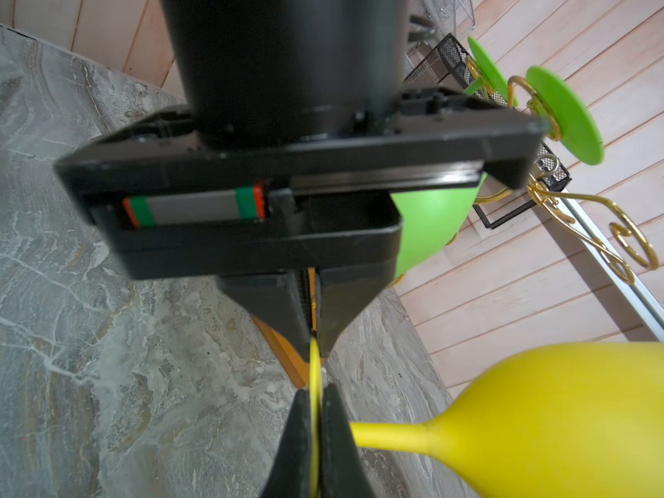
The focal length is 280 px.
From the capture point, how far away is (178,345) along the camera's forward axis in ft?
0.910

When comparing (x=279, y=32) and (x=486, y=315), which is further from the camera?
(x=486, y=315)

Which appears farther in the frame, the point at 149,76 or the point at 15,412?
the point at 149,76

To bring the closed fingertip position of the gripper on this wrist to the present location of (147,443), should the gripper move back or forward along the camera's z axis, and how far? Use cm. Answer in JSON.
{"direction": "forward", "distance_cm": 12.7}

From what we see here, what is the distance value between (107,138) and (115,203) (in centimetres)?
1.7

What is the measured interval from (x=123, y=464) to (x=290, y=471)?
0.236 metres

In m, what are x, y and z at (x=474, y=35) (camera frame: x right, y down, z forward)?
(0.327, -0.463, 0.669)

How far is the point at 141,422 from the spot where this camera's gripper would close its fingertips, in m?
0.221

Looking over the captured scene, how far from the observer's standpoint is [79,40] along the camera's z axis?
1.308ft

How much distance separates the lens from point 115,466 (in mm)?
202

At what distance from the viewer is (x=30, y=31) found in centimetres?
36.3

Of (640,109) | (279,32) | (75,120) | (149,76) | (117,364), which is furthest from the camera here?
(640,109)

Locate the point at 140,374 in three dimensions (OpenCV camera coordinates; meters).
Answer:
(-0.175, 0.107, 0.241)

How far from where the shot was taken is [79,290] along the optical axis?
0.235 meters

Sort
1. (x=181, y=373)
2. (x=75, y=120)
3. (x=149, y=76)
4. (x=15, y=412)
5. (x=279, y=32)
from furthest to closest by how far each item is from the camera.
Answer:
(x=149, y=76), (x=75, y=120), (x=181, y=373), (x=15, y=412), (x=279, y=32)

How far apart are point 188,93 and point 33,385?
0.852 ft

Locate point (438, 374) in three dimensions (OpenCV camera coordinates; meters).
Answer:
(0.250, 0.279, 0.688)

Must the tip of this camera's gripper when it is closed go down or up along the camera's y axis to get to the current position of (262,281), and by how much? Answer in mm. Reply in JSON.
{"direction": "up", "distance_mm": 41}

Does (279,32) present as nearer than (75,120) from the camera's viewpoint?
Yes

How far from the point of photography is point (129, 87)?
0.397 m

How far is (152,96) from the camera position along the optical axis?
0.425m

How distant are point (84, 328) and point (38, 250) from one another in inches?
3.07

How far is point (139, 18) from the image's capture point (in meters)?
0.415

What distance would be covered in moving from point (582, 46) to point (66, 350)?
90.8 cm

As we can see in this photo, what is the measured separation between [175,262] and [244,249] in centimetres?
1.8

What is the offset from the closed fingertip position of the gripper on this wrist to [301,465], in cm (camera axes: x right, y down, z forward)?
(0.0, -0.3, -3.1)

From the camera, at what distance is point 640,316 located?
522mm
